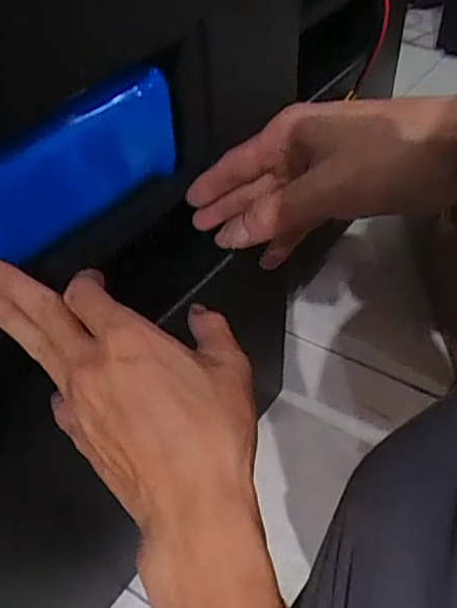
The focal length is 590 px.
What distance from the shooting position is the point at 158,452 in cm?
23.9

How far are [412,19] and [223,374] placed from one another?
1672 millimetres

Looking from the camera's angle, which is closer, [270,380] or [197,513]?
[197,513]

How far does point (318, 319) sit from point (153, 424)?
24.56 inches

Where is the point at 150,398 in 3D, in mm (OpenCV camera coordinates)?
(-33, 40, 249)

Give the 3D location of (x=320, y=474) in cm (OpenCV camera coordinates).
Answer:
(10.6, 19.7, 66.7)

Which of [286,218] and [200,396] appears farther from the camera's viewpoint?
[286,218]

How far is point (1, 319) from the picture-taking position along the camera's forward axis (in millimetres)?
298

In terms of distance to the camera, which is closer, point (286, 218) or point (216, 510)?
point (216, 510)

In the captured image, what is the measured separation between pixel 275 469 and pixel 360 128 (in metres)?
0.479

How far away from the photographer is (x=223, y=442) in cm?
23.9

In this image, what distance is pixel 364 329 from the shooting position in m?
0.822

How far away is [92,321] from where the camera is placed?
0.271 meters

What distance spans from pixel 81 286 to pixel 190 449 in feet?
0.322

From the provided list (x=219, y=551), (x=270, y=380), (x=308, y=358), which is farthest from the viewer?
(x=308, y=358)

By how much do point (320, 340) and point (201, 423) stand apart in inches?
23.24

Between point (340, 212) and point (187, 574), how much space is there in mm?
175

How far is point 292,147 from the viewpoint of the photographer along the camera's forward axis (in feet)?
0.968

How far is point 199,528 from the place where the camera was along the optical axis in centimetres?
22.0

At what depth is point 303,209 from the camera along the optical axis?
28.2 centimetres

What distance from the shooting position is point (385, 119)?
0.274 meters

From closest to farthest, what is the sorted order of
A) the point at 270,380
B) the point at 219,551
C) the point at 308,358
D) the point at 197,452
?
the point at 219,551
the point at 197,452
the point at 270,380
the point at 308,358

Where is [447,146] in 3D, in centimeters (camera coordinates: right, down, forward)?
(9.7, -7.0, 26.8)
